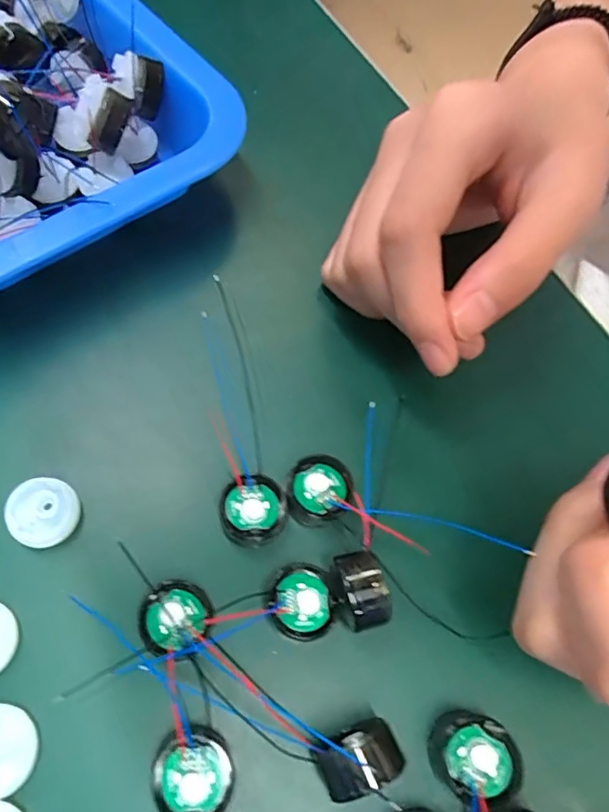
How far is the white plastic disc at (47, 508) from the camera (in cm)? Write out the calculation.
Endpoints: (3, 513), (81, 513)
True size ≈ 2.4 cm
Size in the image = 81 - 3 = 78 px
Focal length ≈ 540 px
Distance from the camera = focal length · true size / size in the image = 540 · 2.4 / 78 = 16.6 cm
